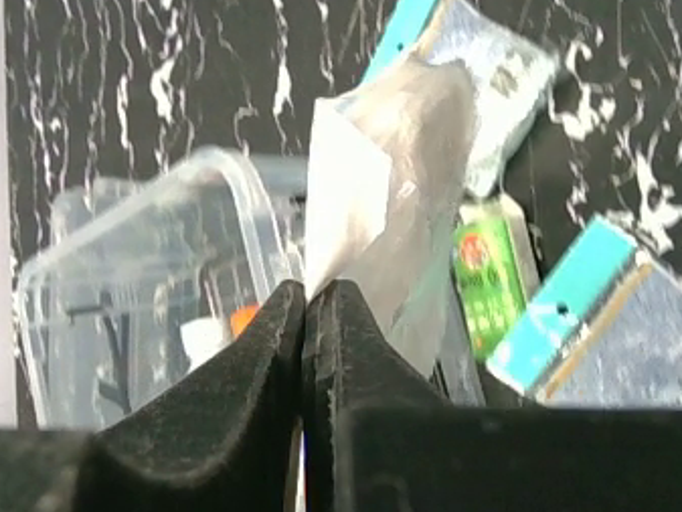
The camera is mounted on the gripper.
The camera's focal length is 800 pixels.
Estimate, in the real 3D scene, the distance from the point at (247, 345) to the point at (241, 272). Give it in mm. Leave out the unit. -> 394
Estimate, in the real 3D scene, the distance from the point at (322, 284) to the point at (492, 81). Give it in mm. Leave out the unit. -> 234
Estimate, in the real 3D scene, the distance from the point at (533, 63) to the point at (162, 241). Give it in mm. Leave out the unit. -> 219
